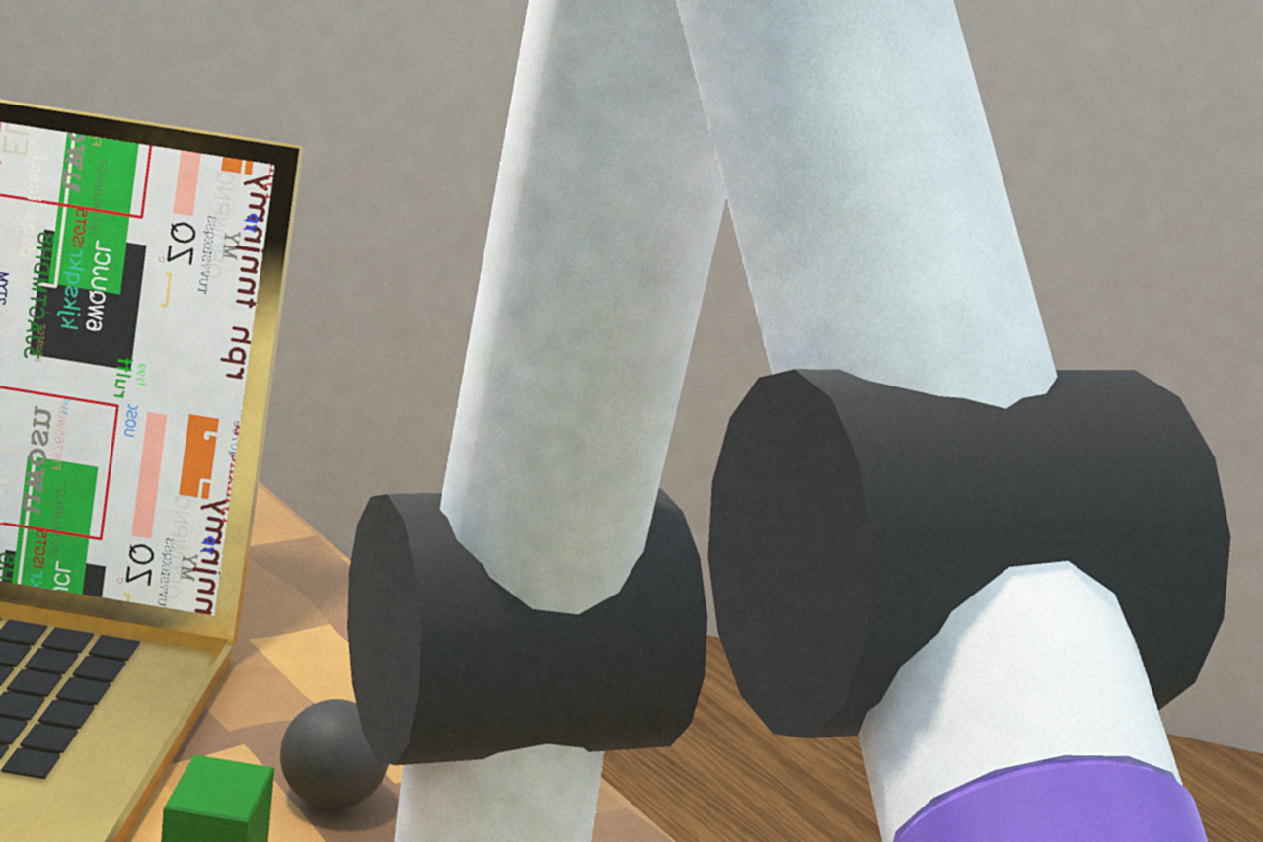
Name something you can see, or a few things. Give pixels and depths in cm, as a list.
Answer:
- ball [330, 756]: 77.2 cm

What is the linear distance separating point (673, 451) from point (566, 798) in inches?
92.35

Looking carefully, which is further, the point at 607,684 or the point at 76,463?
the point at 76,463

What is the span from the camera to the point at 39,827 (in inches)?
28.96

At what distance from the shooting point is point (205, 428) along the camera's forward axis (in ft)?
2.862

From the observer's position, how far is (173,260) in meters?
0.866

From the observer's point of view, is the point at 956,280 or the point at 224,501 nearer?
the point at 956,280

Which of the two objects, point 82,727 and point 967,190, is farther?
point 82,727

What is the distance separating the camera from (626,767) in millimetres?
2676

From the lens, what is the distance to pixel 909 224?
45.7cm

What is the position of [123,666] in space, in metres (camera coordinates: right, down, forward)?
(-0.199, 0.096, 0.848)

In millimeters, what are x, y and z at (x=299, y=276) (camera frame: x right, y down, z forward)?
(-461, -201, 3010)

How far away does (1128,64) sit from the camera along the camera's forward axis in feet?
8.835

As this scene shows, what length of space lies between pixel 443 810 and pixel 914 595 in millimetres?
246

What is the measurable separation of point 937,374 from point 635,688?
197mm

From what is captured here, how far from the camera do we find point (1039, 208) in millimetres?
2772

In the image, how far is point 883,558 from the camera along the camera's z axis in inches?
16.75

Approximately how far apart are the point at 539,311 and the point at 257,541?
47.3 cm
